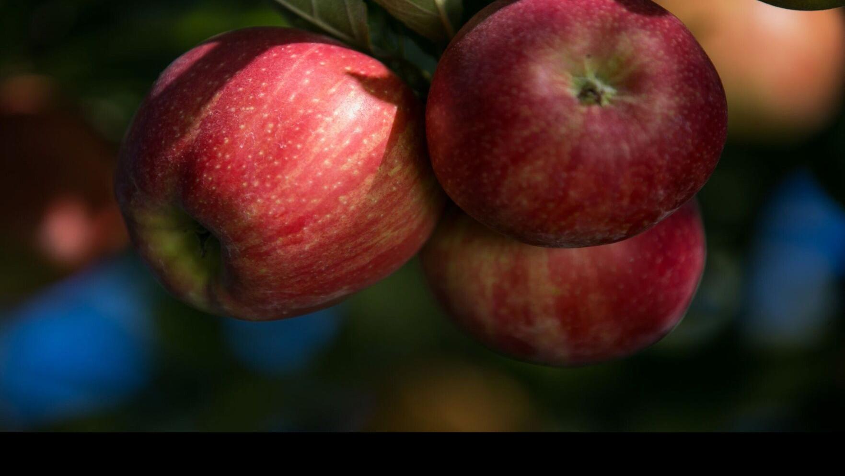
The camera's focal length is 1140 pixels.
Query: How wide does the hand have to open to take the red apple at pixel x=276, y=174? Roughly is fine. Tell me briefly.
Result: About 75 millimetres, judging by the image.
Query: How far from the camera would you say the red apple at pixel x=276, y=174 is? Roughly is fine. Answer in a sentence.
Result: The depth is 271 millimetres.
